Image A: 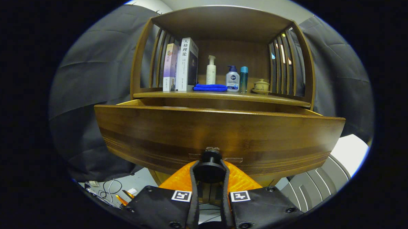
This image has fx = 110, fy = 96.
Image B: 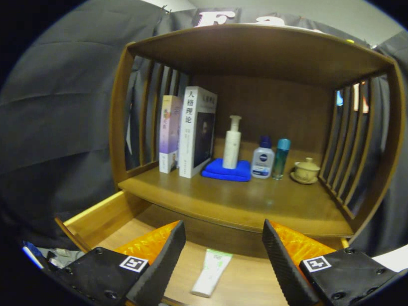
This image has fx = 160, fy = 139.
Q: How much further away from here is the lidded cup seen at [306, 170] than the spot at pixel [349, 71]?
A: 19.4 centimeters
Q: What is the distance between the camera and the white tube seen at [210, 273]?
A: 22.8 centimeters
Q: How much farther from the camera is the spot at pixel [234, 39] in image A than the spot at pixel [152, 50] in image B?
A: 17.9 centimeters
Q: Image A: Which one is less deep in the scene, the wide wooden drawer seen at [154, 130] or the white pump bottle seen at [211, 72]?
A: the wide wooden drawer
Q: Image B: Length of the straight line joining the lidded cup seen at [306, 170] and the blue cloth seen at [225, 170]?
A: 23.7 centimeters
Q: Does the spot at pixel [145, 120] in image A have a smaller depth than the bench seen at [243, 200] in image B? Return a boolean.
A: true
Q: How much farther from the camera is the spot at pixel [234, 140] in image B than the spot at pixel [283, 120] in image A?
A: 33.9 centimeters
